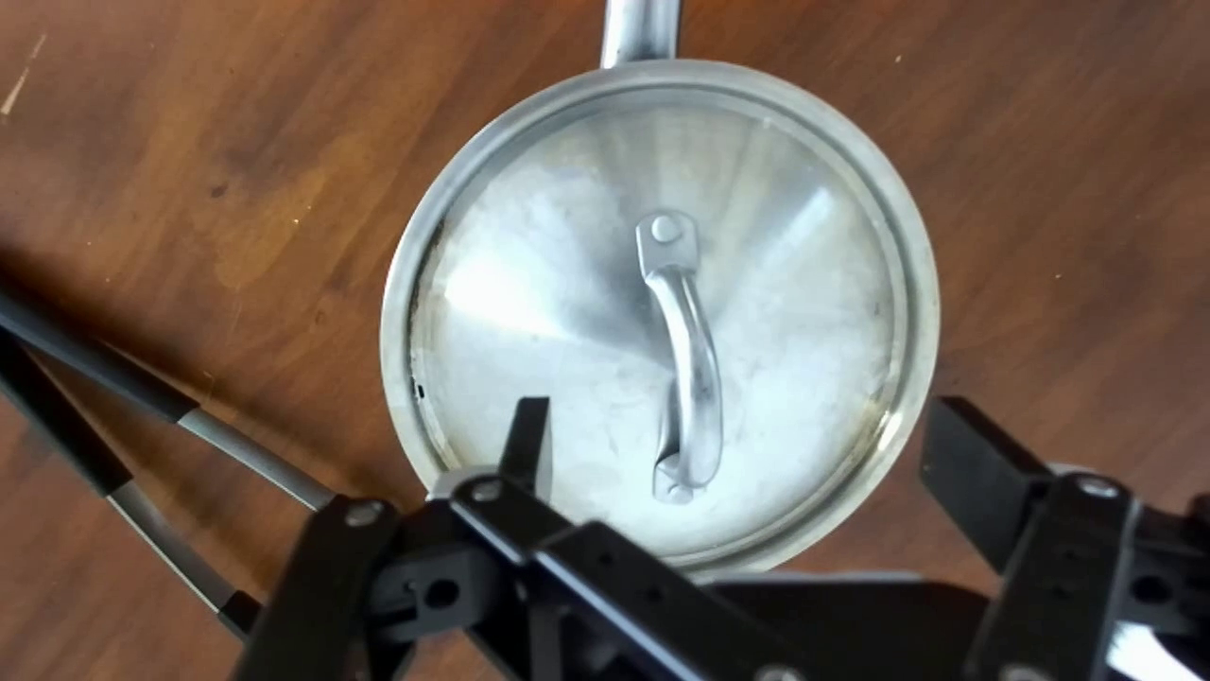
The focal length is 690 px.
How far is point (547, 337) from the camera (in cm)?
22.7
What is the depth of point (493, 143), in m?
0.211
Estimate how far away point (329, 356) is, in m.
0.324
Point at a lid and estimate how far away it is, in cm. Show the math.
Pixel: (557, 377)
Endpoints: (441, 173), (884, 475)
Span in the image = sqrt((884 - 441)**2 + (475 - 173)**2) = 536 px
Actual span ~ 18.5 cm
Distance = focal length * actual span / span in the image = 690 * 18.5 / 536 = 23.8 cm
